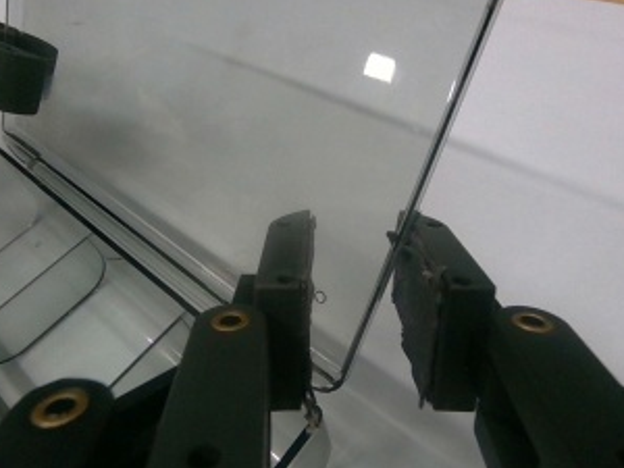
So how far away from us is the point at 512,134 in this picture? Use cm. It's 21.9 centimeters away.
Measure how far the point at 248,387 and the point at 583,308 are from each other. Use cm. approx 14.6 centimeters
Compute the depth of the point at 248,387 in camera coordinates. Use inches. Looks like 2.4 inches.
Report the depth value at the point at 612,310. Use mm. 159 millimeters.
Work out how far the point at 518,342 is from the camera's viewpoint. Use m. Depth: 0.066 meters.
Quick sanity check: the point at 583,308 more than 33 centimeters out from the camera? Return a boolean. False
